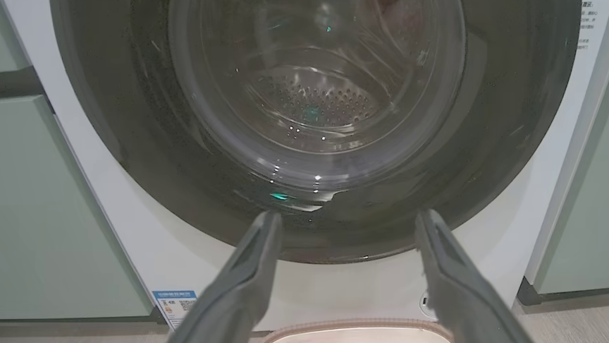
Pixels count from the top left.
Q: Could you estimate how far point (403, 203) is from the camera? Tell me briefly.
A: Point (403, 203) has a depth from the camera of 40.9 cm.
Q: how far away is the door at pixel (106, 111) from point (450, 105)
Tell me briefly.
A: Point (450, 105) and the door at pixel (106, 111) are 35.8 cm apart.
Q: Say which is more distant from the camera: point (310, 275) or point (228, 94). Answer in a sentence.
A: Measured from the camera, the farther of point (310, 275) and point (228, 94) is point (310, 275).
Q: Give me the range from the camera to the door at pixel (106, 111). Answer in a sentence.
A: The image puts the door at pixel (106, 111) at a depth of 38.6 cm.
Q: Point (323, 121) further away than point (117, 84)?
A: Yes.
